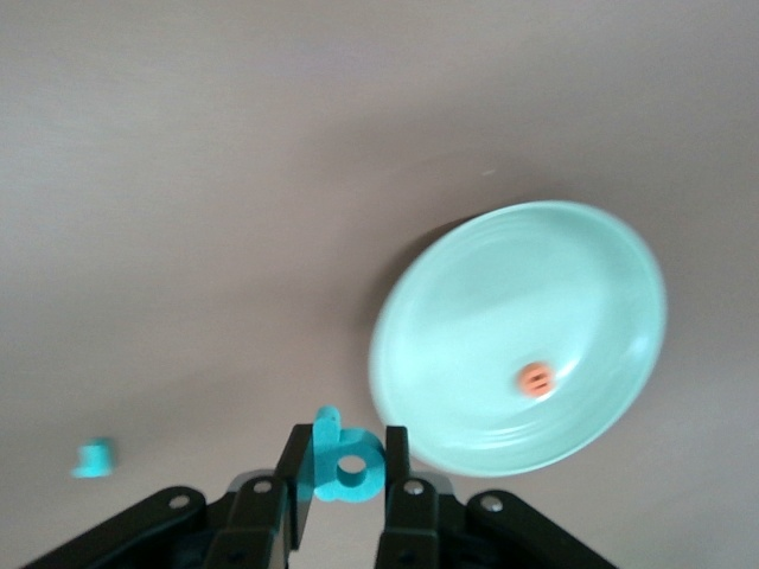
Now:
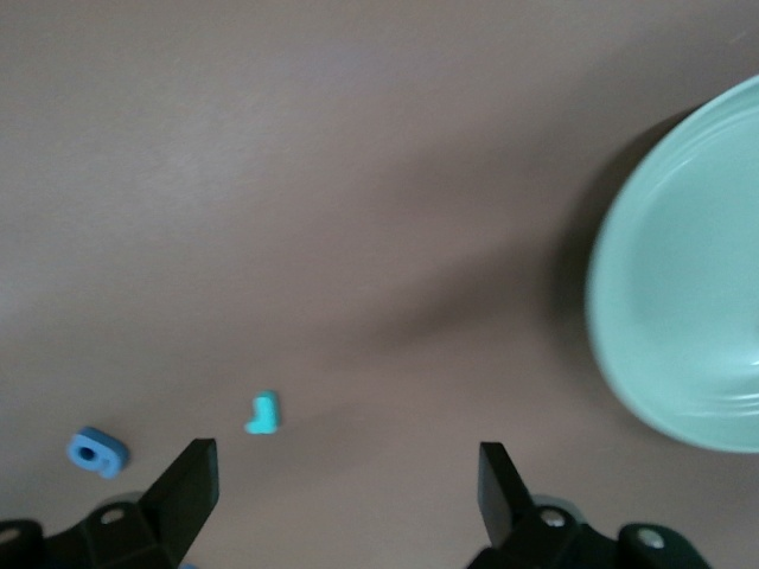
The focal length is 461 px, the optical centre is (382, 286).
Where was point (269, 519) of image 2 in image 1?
hidden
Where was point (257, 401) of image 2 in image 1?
[86, 449]
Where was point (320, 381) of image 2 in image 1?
[147, 429]
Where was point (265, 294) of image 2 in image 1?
[89, 355]
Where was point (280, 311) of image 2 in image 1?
[105, 370]
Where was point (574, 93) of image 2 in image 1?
[366, 201]
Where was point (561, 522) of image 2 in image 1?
on the gripper
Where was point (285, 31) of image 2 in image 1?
[103, 128]
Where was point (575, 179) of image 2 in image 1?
[368, 268]
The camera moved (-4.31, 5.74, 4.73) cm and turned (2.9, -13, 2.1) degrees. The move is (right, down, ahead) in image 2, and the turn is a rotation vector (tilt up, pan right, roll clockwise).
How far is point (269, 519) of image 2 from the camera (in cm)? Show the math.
In image 1: hidden, so can't triangulate
Estimated depth ≈ 30.5 cm
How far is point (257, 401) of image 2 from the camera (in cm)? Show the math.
In image 1: (86, 449)
Lens distortion: small
Without the rotation = (86, 449) rotated by (-2.9, 13, -2.1) degrees = (219, 465)
Parallax in y = 465 − 401 = 64 px
Pixels from centre = 465 − 286 = 179 px
Depth = (focal length × move down − pixels from centre × move ahead) / parallax = (461 × 5.74 − 179 × 4.73) / 64 = (2646.14 − 846.67) / 64 = 1799.47 / 64 = 28.1 cm
